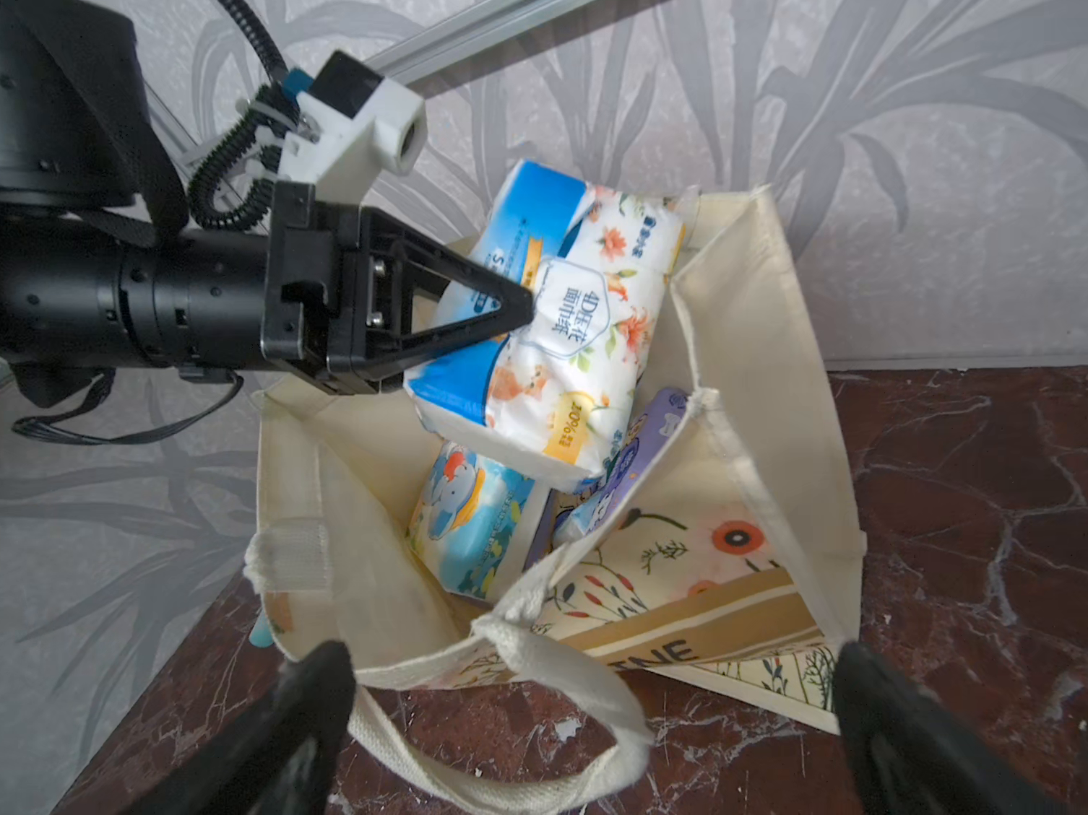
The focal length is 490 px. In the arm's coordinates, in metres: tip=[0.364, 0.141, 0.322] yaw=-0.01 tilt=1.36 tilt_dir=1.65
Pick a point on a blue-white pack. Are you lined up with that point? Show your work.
Blue-white pack: pixel (571, 324)
Going straight down, the gripper lands: below the picture
Error right in the picture ≈ -0.018 m
Error up in the picture ≈ 0.150 m
Picture right, in the arm's axes = (cos(yaw), sin(yaw)) = (cos(-0.01), sin(-0.01)) = (1.000, -0.010)
Picture up, in the arm's axes = (-sin(yaw), cos(yaw)) = (0.010, 1.000)
Move = error right * picture right + error up * picture up = -0.018 * (1.000, -0.010) + 0.150 * (0.010, 1.000) = (-0.016, 0.150) m
New position = tip + move = (0.364, 0.141) + (-0.016, 0.150) = (0.348, 0.291) m
Distance to move = sqrt((-0.016)^2 + 0.150^2) = 0.151 m
Lined up (within 0.02 m)? 0.151 >= 0.02, so no
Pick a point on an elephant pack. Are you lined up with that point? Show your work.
Elephant pack: pixel (471, 527)
Going straight down, the gripper lands: below the picture
Error right in the picture ≈ -0.136 m
Error up in the picture ≈ 0.149 m
Picture right, in the arm's axes = (cos(yaw), sin(yaw)) = (cos(-0.01), sin(-0.01)) = (1.000, -0.010)
Picture up, in the arm's axes = (-sin(yaw), cos(yaw)) = (0.010, 1.000)
Move = error right * picture right + error up * picture up = -0.136 * (1.000, -0.010) + 0.149 * (0.010, 1.000) = (-0.135, 0.150) m
New position = tip + move = (0.364, 0.141) + (-0.135, 0.150) = (0.229, 0.291) m
Distance to move = sqrt((-0.135)^2 + 0.150^2) = 0.202 m
Lined up (within 0.02 m)? 0.202 >= 0.02, so no
